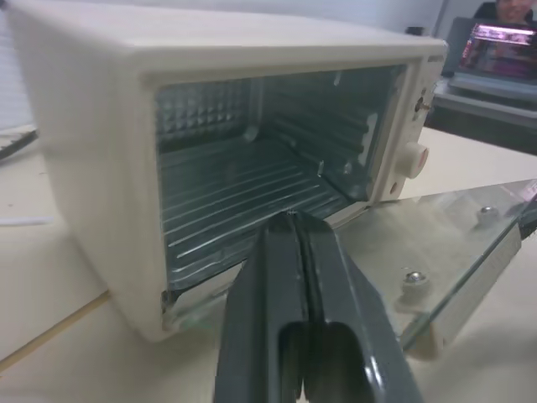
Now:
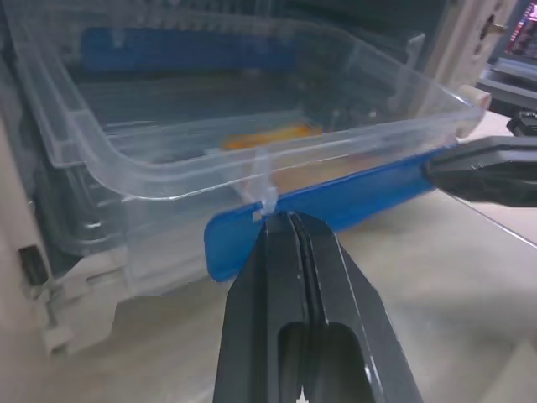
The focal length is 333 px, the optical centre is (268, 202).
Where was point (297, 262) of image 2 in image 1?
on the gripper
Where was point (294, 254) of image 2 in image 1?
on the gripper
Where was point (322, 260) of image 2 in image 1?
on the gripper
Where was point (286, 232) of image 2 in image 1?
on the gripper
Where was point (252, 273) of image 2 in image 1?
on the gripper
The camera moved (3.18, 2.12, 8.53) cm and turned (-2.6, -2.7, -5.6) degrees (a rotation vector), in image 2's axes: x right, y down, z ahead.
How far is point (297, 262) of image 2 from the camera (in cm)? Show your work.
Same point in image 1: it moves with the camera, so can't triangulate
Depth by eye ≈ 6.8 cm
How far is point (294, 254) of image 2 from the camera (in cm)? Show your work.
Same point in image 1: it moves with the camera, so can't triangulate
Depth by eye ≈ 7.0 cm
